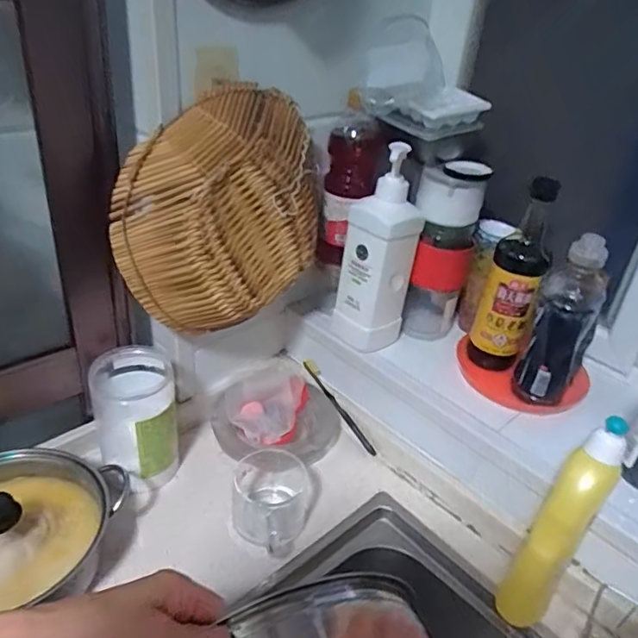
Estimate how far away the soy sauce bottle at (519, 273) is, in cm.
74.4
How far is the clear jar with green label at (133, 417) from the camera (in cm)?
71.8
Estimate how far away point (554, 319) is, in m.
0.663
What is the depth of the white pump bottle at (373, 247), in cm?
76.2
